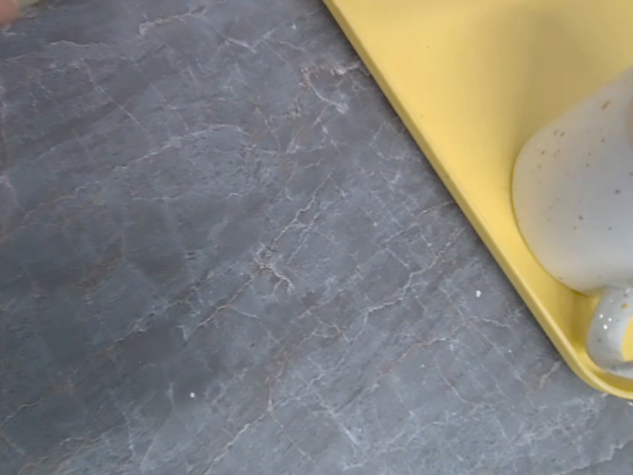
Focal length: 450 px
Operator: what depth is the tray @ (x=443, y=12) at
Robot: ~249 mm
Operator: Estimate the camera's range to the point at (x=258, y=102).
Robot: ~212 mm
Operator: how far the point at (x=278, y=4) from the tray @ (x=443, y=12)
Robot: ~89 mm
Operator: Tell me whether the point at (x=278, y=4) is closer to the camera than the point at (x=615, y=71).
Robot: yep
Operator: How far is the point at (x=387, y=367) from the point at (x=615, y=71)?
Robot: ~209 mm
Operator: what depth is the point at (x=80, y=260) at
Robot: ~176 mm
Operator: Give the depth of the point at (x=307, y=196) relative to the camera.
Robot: ~208 mm
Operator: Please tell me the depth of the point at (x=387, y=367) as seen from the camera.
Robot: ~198 mm
